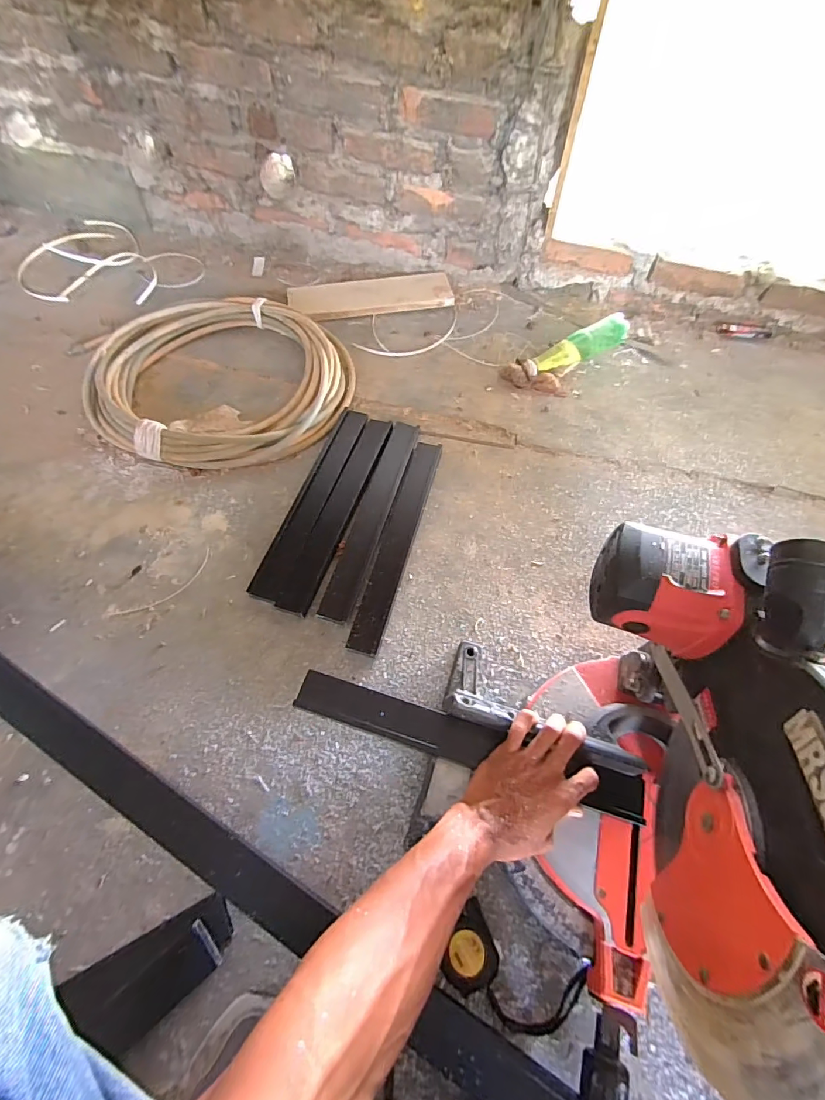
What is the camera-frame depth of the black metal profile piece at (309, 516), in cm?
75.5
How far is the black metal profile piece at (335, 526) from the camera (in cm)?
74.6
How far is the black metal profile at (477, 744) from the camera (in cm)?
50.5
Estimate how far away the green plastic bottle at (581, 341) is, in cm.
90.9
